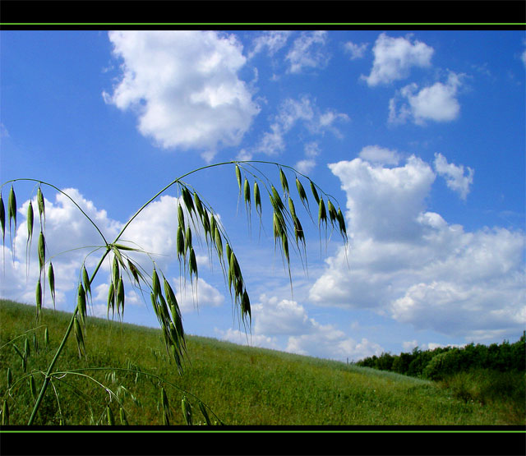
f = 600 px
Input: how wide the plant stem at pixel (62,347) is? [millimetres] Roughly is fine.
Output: About 4 millimetres
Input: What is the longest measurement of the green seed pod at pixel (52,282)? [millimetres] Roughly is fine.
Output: About 37 millimetres
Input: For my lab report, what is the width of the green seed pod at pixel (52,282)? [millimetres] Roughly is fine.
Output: About 4 millimetres
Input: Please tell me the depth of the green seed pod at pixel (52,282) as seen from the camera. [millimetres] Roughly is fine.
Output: About 500 millimetres
